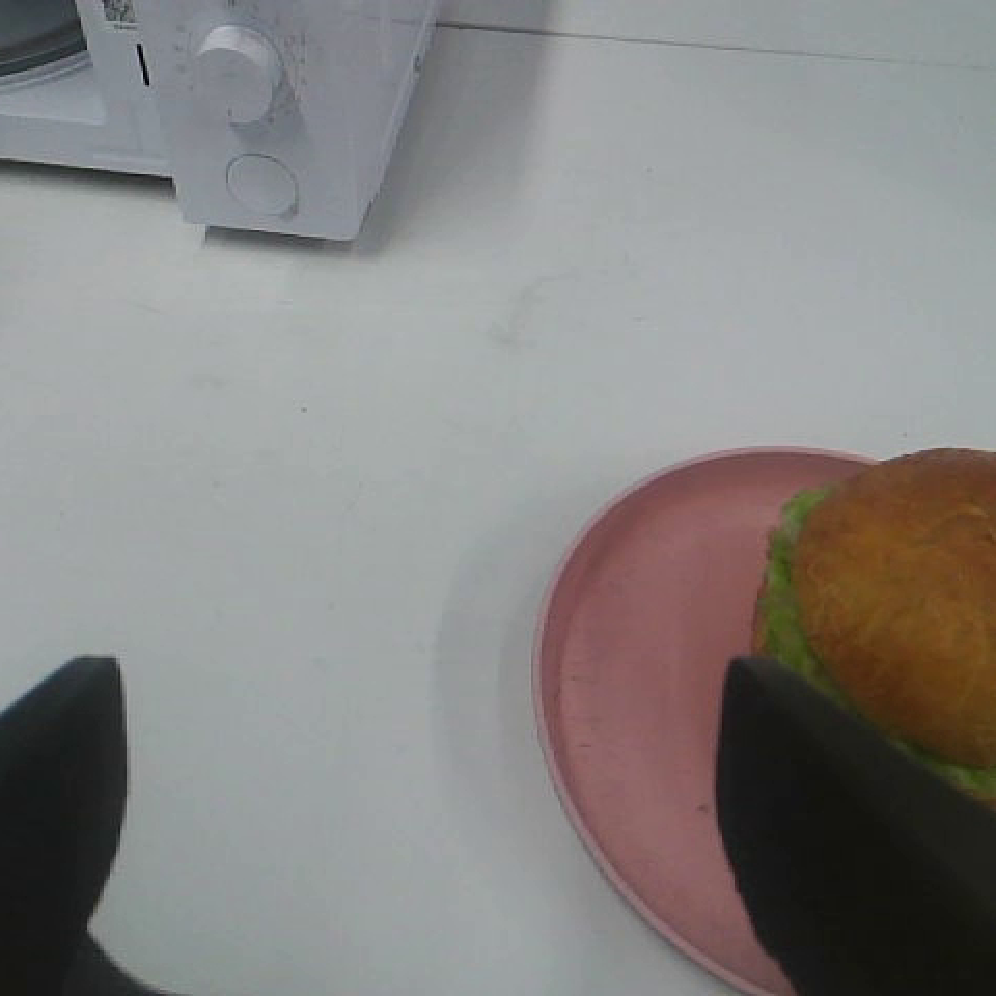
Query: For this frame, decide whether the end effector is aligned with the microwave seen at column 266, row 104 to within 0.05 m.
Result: No
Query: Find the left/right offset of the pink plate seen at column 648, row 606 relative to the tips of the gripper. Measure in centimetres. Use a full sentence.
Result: With respect to the gripper tips, the lateral displacement of the pink plate seen at column 648, row 606 is 8.7 cm right.
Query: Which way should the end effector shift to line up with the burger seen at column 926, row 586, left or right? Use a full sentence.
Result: The burger seen at column 926, row 586 lies to the gripper's right.
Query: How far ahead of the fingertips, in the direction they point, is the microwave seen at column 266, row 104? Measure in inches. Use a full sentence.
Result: Ignoring sideways offset, the microwave seen at column 266, row 104 is ahead of the fingertips along the gripper's pointing direction by 14.7 in.
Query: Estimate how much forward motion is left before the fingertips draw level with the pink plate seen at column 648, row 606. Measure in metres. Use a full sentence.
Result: To be level with the pink plate seen at column 648, row 606, the gripper must still advance 0.234 m.
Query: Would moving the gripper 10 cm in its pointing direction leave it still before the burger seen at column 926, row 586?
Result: Yes
